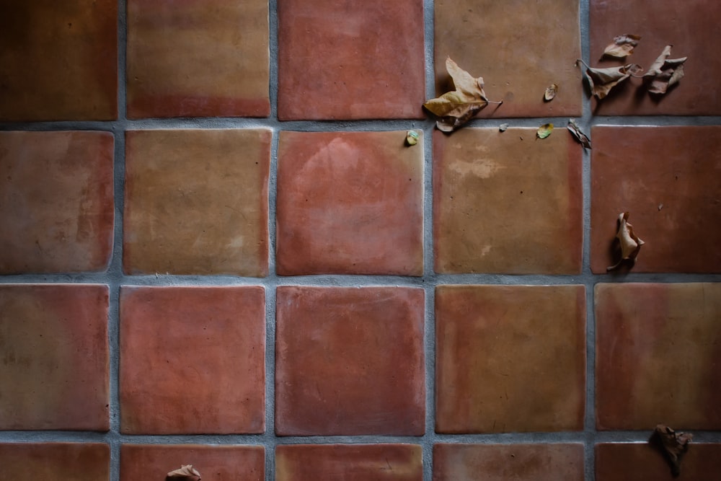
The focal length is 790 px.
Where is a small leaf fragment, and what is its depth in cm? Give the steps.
Location: (626, 241)
Opposite edges: (626, 259), (627, 212)
Size in the image = sqrt((627 - 626)^2 + (259 - 212)^2) = 47 px
Real size ≈ 9.3 cm
Distance from the camera = focal length * real size / size in the image = 790 * 9.3 / 47 = 156.3 cm
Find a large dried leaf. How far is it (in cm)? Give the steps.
Location: (664, 72)
Opposite edges: (649, 91), (683, 57)
Size in the image = sqrt((683 - 649)^2 + (91 - 57)^2) = 48 px
Real size ≈ 9.5 cm
Distance from the camera = focal length * real size / size in the image = 790 * 9.5 / 48 = 156.4 cm
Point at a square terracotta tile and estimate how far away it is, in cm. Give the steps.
Location: (509, 358)
Opposite edges: (435, 379), (584, 336)
Size in the image = sqrt((584 - 435)^2 + (379 - 336)^2) = 155 px
Real size ≈ 30.8 cm
Distance from the camera = focal length * real size / size in the image = 790 * 30.8 / 155 = 157.0 cm
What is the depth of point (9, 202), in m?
1.569
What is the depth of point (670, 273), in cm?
157.3
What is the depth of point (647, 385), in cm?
156.9
